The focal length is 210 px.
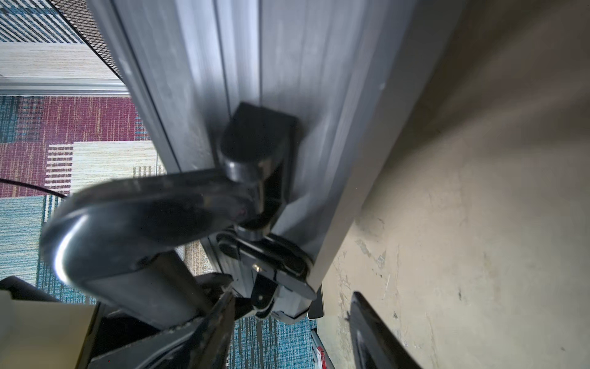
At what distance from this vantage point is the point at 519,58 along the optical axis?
4.36 inches

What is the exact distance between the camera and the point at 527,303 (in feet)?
0.370

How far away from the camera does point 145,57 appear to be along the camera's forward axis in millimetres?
59

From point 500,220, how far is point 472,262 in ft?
0.114

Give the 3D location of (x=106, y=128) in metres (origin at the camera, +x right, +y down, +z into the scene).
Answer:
(-0.565, -0.157, 0.630)

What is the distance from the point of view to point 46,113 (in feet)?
1.987

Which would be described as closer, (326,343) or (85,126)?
(326,343)

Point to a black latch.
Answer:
(272, 264)

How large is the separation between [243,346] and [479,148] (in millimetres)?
702

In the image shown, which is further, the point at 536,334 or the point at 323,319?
the point at 323,319

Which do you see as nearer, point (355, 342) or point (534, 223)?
point (355, 342)

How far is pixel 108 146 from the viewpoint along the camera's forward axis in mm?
622

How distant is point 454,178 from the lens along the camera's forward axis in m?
0.152

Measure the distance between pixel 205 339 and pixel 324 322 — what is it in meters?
0.499

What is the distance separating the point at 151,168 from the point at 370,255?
2.162 ft

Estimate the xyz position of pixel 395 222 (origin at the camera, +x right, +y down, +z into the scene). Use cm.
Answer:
(10.9, 3.8, 21.9)

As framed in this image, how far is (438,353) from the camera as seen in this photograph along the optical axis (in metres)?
0.171

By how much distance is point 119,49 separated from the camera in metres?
0.062
